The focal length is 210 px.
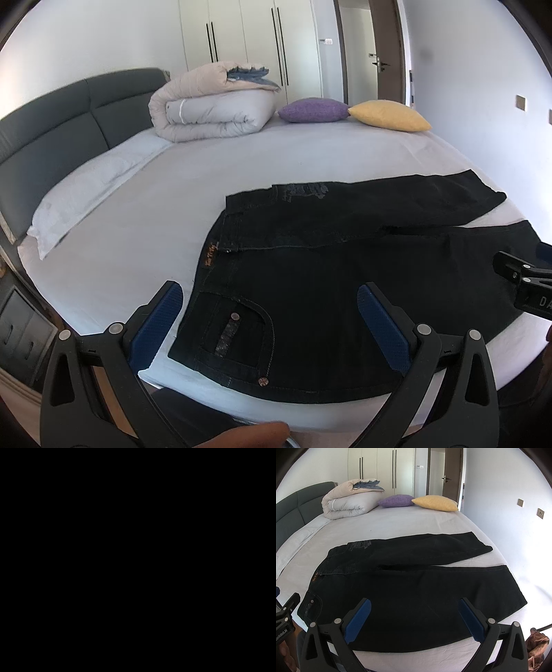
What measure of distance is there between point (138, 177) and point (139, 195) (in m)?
0.235

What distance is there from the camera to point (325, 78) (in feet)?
8.240

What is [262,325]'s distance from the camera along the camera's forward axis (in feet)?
0.727

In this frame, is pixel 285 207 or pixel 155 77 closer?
pixel 285 207

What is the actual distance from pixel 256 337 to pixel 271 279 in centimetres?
8.7

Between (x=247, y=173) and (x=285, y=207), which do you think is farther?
(x=247, y=173)

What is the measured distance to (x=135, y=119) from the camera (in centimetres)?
137.1

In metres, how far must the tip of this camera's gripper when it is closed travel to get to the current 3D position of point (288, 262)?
0.177

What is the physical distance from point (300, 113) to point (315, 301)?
1112 mm

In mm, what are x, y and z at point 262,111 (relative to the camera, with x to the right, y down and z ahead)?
(-44, -608, 1020)

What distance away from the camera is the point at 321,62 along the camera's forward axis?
2.362 m

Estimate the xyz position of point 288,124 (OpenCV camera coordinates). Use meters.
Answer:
(0.097, -0.587, 1.139)

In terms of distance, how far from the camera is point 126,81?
120.5 centimetres

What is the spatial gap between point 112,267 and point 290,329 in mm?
375

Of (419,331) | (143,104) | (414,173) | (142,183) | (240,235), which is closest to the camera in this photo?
(419,331)

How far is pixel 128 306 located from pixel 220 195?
345 mm

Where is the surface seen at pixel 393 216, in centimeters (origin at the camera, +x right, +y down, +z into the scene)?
(23.0, -1.8, 35.6)

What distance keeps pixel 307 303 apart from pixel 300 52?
10.765 ft

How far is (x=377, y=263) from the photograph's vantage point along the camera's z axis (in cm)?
27.8

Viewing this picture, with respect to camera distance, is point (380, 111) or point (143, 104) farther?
point (143, 104)

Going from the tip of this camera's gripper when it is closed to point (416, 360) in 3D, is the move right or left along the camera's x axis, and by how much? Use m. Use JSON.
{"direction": "right", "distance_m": 0.050}

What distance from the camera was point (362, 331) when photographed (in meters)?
0.202

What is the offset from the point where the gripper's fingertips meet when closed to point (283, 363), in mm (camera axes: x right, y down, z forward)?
(13, 106, 55)

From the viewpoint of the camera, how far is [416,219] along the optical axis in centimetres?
34.1

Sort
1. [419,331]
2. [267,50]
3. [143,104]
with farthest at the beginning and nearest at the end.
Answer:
[267,50]
[143,104]
[419,331]

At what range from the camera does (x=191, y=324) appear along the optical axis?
0.731 feet

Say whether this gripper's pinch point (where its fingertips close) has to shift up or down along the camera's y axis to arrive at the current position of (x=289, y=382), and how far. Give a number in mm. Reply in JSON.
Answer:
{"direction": "down", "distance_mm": 120}
